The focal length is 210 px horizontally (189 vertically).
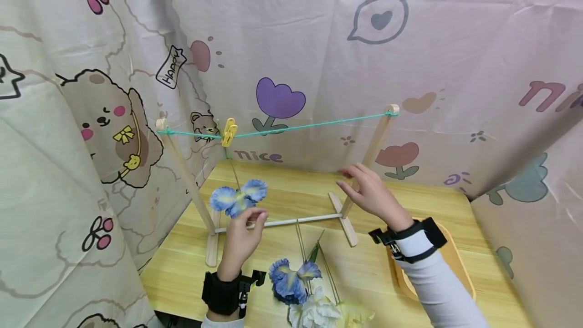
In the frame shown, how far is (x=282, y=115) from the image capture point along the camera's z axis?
2.132 feet

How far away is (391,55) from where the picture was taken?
462 mm

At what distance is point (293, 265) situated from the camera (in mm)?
599

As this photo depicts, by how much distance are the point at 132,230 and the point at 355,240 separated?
61.9 centimetres

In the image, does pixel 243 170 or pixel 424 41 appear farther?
pixel 243 170

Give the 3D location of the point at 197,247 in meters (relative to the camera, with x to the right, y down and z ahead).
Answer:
(-0.273, 0.275, 0.623)

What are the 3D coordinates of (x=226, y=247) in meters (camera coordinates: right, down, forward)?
(-0.110, 0.165, 0.372)

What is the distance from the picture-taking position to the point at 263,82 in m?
0.569

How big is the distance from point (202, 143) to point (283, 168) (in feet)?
1.100

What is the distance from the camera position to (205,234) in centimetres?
66.0

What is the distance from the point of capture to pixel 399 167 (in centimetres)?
76.1

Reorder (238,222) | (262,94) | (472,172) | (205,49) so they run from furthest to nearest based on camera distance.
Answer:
(472,172), (262,94), (205,49), (238,222)

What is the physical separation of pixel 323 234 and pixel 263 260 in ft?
0.661

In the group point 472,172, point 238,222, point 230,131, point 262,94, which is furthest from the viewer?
point 472,172

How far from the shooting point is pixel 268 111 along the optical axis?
25.25 inches

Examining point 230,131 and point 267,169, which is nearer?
point 230,131

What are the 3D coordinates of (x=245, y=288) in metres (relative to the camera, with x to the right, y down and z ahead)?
(-0.075, 0.238, 0.362)

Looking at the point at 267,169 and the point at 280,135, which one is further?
the point at 267,169

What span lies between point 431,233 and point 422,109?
0.386m

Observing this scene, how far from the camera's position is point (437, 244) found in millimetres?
331

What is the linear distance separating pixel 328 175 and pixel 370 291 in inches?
17.84

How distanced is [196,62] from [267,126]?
273 mm

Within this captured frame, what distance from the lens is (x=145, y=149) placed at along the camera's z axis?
1.721ft
